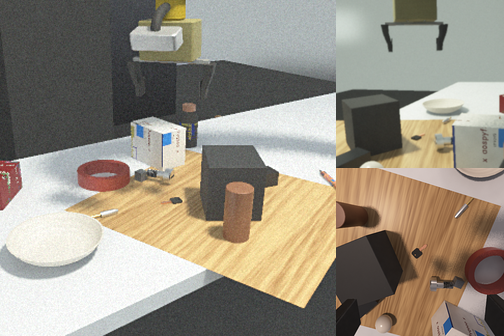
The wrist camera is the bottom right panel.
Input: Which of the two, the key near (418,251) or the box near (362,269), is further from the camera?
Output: The key
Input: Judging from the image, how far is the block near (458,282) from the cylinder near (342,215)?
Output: Approx. 24.9 centimetres
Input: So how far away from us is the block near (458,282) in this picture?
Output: Approx. 27.6 centimetres
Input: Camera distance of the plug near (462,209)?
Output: Approx. 24.6 centimetres
